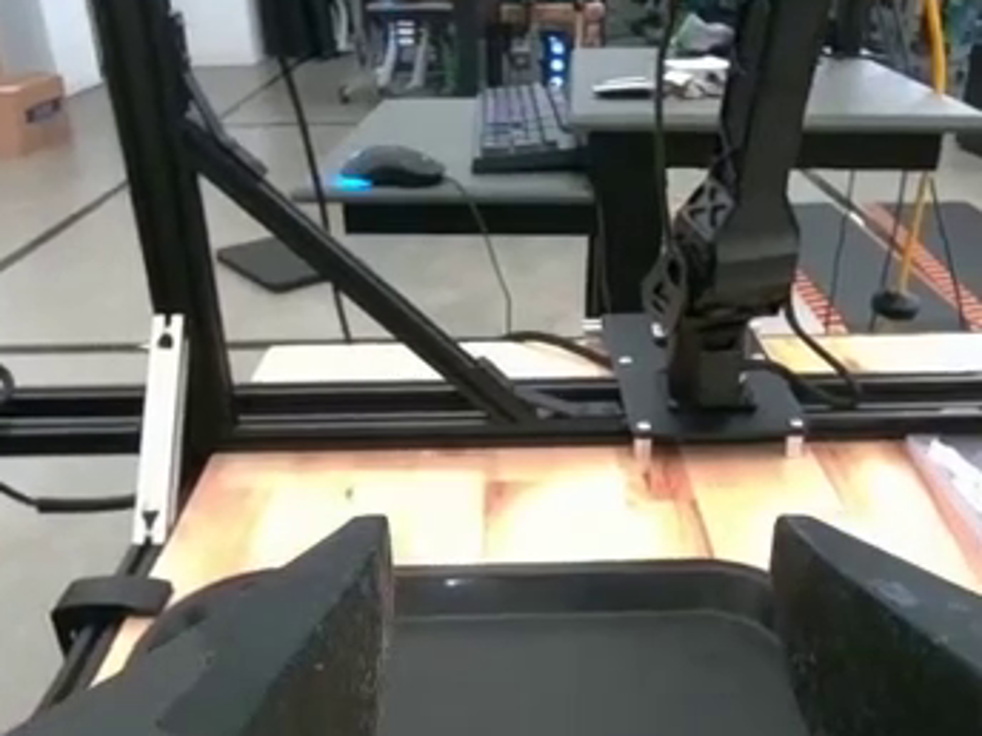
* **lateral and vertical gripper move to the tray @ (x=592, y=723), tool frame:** right by 31 millimetres and down by 249 millimetres
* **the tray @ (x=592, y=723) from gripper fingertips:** 362 millimetres
